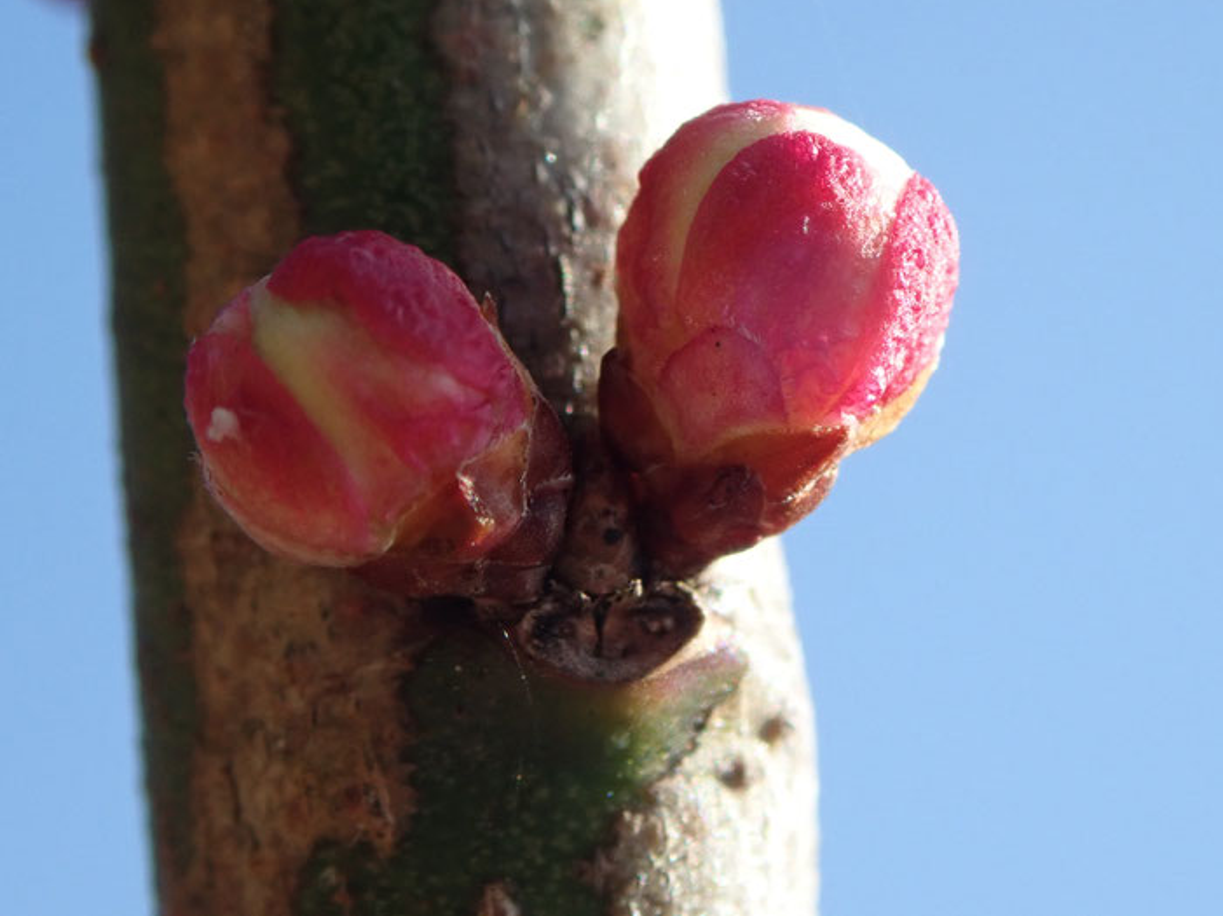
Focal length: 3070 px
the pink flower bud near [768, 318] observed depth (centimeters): 4.3
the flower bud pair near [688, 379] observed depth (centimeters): 4.3
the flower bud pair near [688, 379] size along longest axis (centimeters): 1.1
